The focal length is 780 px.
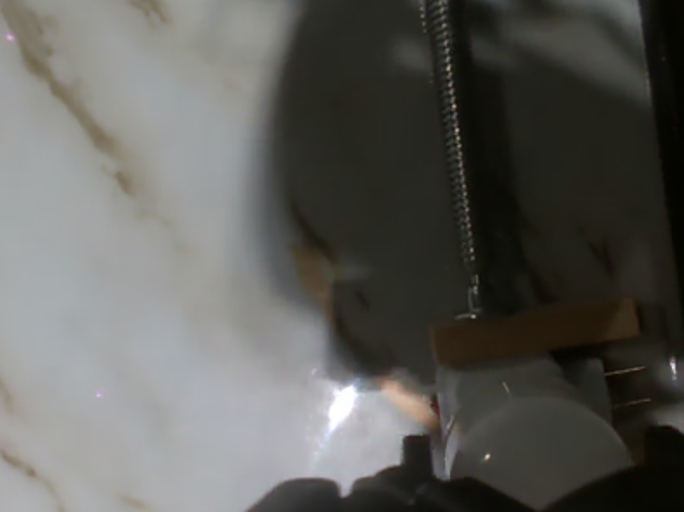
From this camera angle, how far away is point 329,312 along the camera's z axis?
310mm

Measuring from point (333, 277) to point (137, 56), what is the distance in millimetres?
116

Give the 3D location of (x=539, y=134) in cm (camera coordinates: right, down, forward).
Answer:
(7.8, -4.9, 30.6)

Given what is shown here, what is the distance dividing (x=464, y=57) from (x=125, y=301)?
162mm

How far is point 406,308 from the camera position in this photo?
1.010 ft

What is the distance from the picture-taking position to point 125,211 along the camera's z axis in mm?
316

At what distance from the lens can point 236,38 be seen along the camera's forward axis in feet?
1.033

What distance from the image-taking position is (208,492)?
31.1cm

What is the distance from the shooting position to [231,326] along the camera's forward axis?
312mm

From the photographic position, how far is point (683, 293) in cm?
30.0

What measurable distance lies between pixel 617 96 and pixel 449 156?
7.4 cm

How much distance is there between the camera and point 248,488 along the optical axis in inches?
12.20

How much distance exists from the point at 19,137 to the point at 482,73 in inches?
7.21

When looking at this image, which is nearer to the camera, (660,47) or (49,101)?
(660,47)

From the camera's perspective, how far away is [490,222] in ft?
1.003

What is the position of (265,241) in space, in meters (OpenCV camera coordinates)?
(-0.030, -0.006, 0.312)

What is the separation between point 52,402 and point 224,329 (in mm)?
72

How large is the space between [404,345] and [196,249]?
0.090m

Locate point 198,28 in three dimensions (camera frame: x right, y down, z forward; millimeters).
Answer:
(-56, -90, 316)
